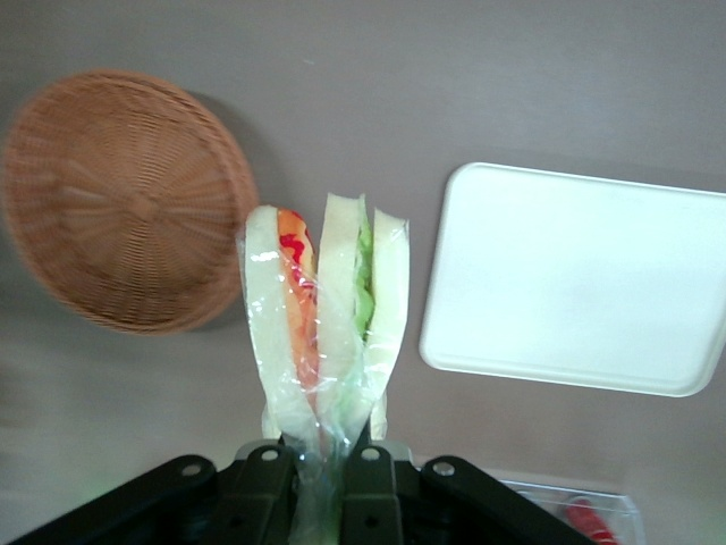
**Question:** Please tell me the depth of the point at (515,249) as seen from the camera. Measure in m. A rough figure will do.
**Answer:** 0.53 metres

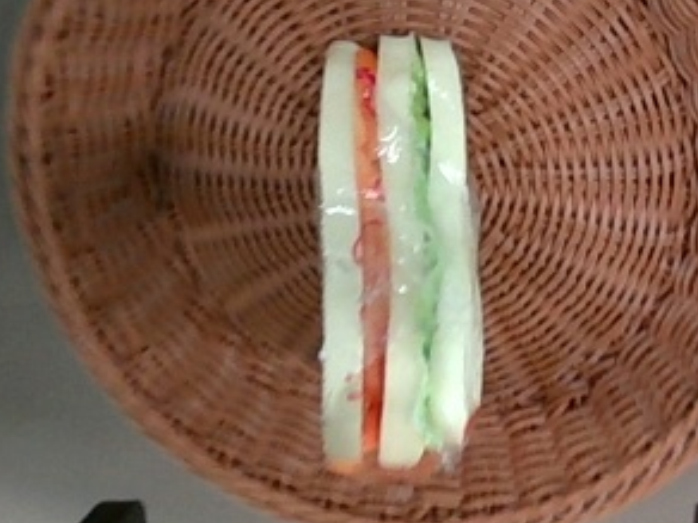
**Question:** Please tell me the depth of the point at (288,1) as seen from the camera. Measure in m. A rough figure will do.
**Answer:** 0.35 metres

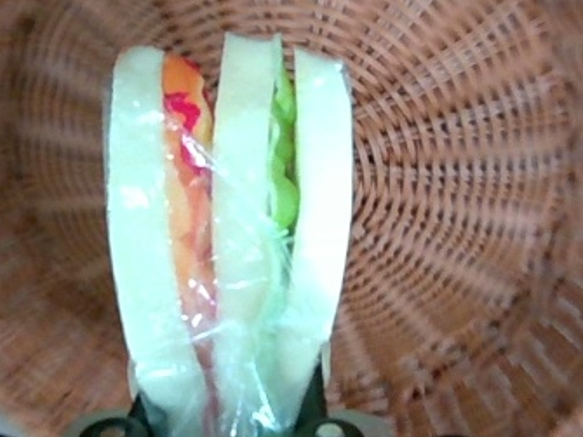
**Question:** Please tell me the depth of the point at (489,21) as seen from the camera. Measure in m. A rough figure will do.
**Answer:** 0.22 metres

